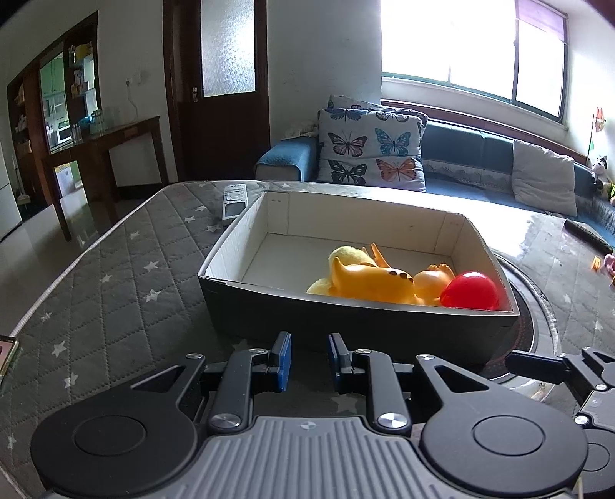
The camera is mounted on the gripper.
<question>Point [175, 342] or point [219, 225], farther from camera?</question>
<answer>Of point [175, 342] and point [219, 225], the one sitting further away is point [219, 225].</answer>
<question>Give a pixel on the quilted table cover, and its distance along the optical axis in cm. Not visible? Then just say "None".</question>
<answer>[115, 292], 32 cm</answer>
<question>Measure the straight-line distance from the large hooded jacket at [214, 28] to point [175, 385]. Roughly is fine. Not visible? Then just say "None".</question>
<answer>None</answer>
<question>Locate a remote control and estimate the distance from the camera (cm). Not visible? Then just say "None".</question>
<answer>[235, 200], 50 cm</answer>
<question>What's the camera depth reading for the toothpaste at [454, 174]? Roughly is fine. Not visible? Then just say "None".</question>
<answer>None</answer>
